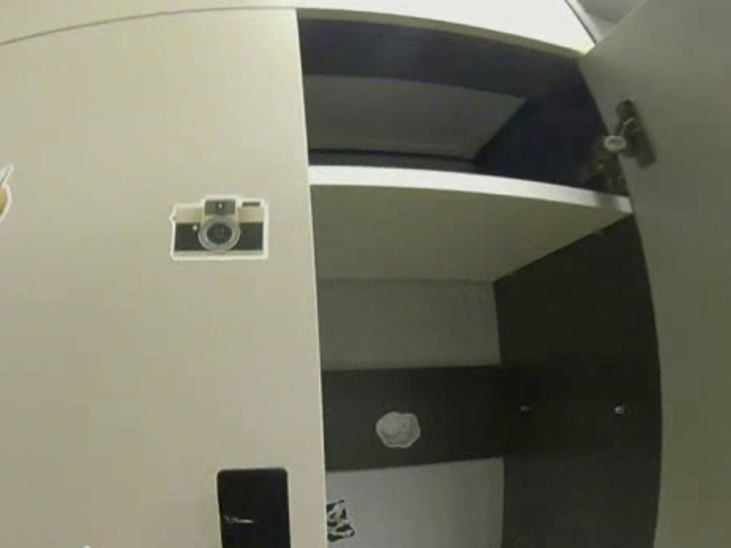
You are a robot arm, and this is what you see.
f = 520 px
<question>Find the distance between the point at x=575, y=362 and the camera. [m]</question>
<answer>0.415 m.</answer>
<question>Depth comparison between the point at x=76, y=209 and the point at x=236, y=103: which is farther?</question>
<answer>It's the point at x=236, y=103.</answer>
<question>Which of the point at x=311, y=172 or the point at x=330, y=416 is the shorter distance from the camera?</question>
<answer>The point at x=311, y=172 is nearer the lens.</answer>
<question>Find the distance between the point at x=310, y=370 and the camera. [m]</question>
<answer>Roughly 0.231 m from the viewpoint.</answer>
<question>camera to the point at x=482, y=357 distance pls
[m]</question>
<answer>Close to 0.559 m.</answer>
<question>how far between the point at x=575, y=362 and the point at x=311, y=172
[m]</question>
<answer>Best guess: 0.285 m.</answer>
